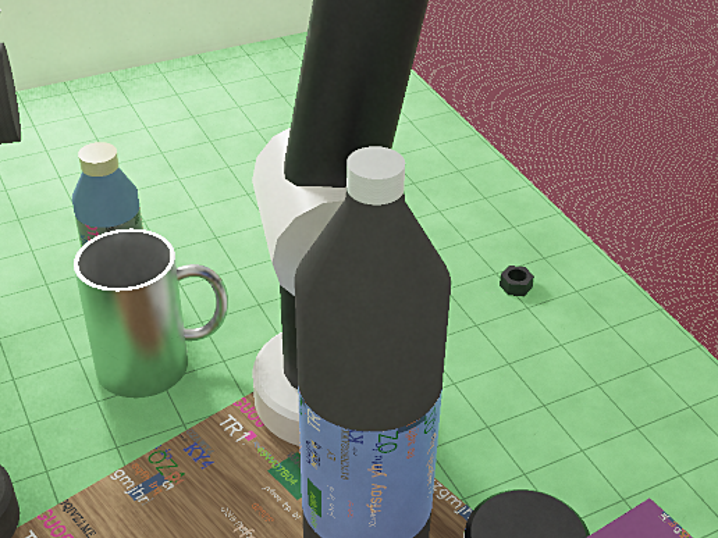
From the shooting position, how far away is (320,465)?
0.659 m

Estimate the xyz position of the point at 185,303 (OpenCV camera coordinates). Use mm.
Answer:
(-149, 30, 942)

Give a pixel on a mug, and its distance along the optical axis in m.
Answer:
[139,316], 0.804 m

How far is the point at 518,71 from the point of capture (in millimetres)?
2690

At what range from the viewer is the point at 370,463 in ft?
2.102

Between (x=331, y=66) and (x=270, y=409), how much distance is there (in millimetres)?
282

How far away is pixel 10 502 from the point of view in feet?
2.423

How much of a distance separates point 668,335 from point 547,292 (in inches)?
4.39

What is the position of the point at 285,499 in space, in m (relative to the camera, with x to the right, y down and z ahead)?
(-0.052, 0.166, 0.779)

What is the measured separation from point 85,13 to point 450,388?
24.37 inches

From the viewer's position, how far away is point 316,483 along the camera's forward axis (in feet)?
2.212

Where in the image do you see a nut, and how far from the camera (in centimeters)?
[516, 281], 95.0 centimeters

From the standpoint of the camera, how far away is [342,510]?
67.4cm

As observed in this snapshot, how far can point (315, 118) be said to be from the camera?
0.668 m

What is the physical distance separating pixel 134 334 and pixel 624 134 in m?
1.868

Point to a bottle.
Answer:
(370, 378)

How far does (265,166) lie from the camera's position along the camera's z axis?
0.742 meters
